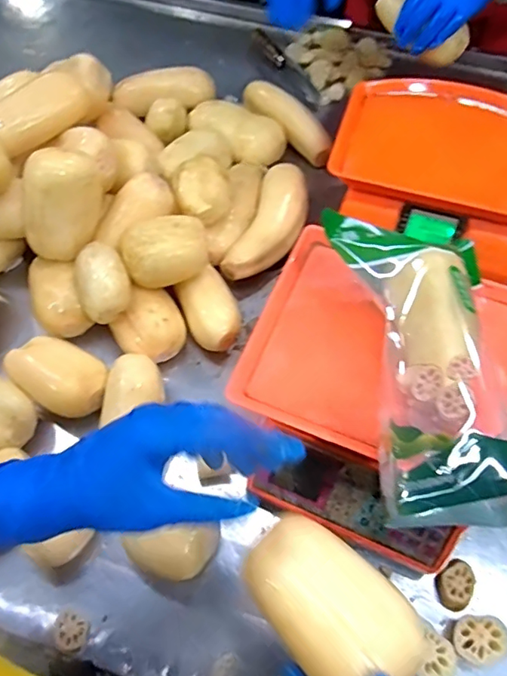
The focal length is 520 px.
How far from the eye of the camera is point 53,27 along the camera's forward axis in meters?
1.004

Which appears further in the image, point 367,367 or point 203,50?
point 203,50

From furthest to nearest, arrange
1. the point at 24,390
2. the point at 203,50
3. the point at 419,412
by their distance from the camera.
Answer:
the point at 203,50 > the point at 24,390 > the point at 419,412

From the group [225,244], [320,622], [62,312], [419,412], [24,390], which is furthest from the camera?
[225,244]

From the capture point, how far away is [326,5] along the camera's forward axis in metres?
0.761

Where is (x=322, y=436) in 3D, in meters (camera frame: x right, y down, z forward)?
(0.062, 0.089, 0.465)

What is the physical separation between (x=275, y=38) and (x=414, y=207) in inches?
18.87

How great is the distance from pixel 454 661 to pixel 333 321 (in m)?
0.338

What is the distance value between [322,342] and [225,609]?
0.281 m

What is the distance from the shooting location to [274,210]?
0.703 m

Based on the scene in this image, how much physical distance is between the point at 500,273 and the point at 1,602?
665mm

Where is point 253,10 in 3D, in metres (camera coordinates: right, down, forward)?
(-0.001, -0.593, 0.976)

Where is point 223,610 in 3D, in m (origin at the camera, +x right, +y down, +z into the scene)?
(-0.029, 0.268, 0.501)

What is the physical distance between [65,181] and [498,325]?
1.562 feet

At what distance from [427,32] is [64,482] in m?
0.709

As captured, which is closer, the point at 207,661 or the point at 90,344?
the point at 207,661

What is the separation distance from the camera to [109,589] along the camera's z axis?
50.7 centimetres

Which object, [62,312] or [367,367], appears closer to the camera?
[367,367]

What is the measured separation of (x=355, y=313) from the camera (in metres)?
0.546

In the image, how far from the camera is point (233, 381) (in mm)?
489

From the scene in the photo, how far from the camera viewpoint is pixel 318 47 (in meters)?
0.928

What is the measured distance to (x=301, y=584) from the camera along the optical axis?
1.049 ft

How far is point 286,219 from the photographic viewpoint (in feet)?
2.278
